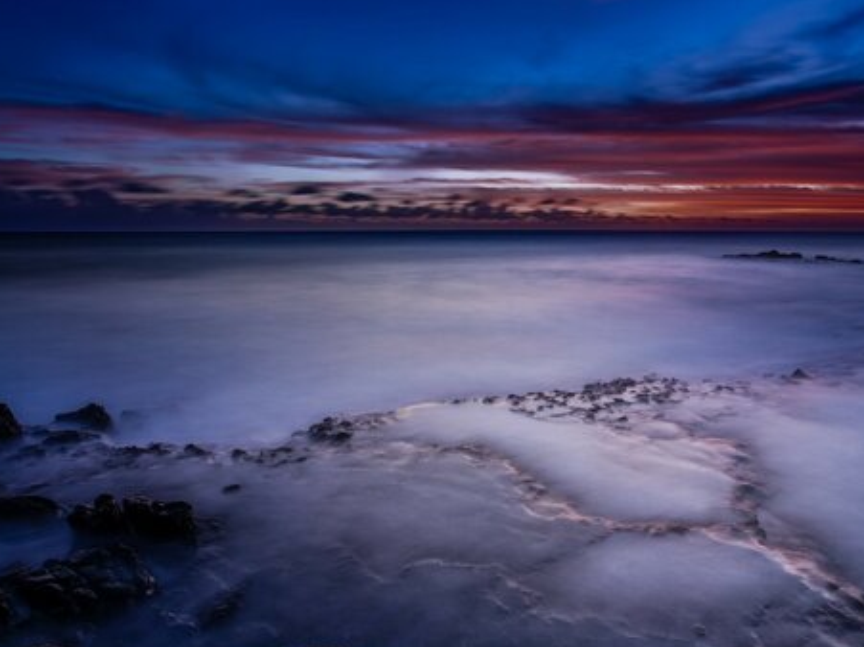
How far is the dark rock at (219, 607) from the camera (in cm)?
404.3
